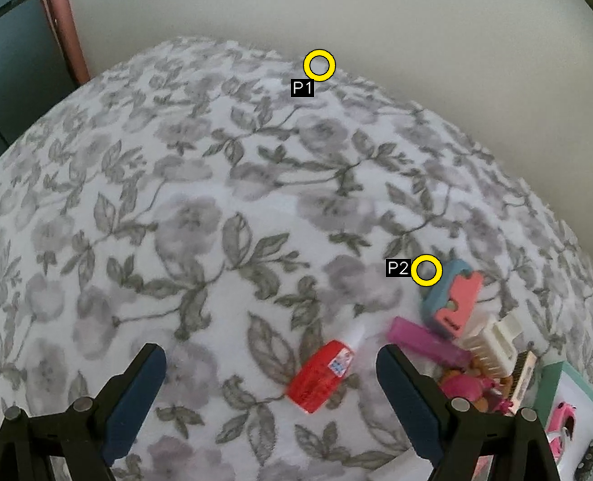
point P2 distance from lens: 9 in
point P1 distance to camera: 17 in
